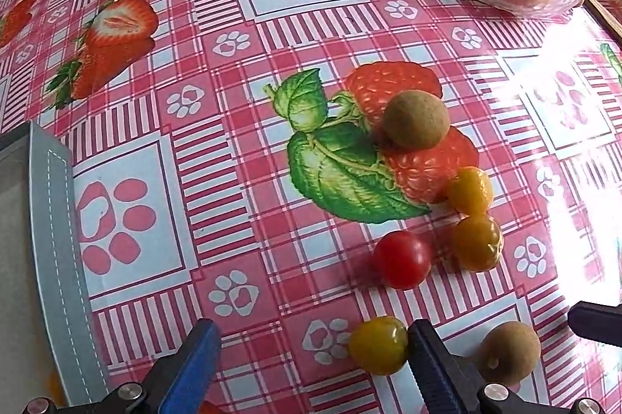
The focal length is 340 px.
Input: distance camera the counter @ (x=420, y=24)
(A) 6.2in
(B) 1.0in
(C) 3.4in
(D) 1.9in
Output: A
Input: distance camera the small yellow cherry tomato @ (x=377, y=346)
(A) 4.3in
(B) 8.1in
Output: A
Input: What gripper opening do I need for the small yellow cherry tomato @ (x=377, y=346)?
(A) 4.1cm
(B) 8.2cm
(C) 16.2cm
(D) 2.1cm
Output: D
